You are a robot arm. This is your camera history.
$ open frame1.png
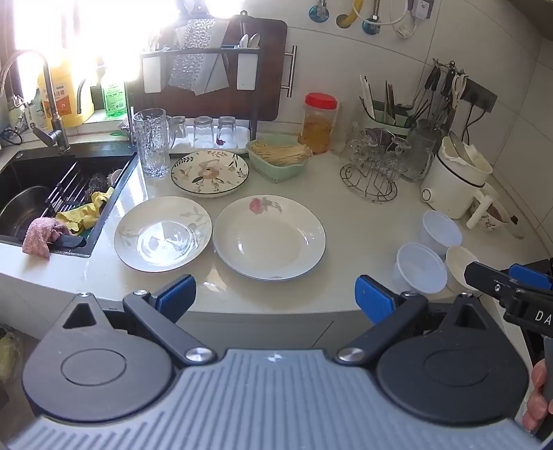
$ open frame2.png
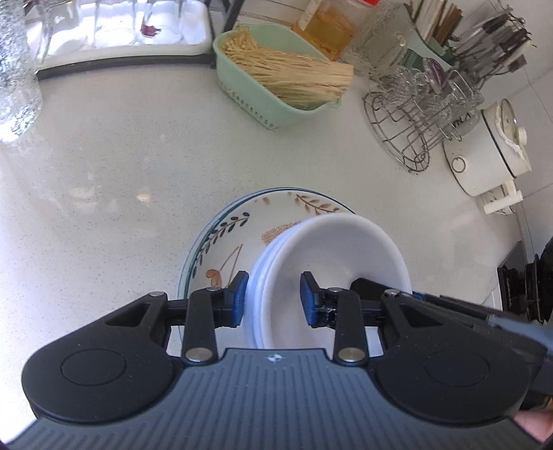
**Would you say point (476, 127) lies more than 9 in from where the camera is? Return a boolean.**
True

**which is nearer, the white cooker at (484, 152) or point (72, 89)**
Point (72, 89).

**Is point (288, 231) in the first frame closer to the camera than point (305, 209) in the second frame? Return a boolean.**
False

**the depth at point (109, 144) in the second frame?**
About 8 in.

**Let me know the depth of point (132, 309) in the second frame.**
About 3 in.

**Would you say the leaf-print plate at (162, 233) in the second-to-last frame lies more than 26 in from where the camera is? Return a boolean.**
False

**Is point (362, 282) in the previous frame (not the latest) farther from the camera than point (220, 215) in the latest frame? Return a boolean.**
False

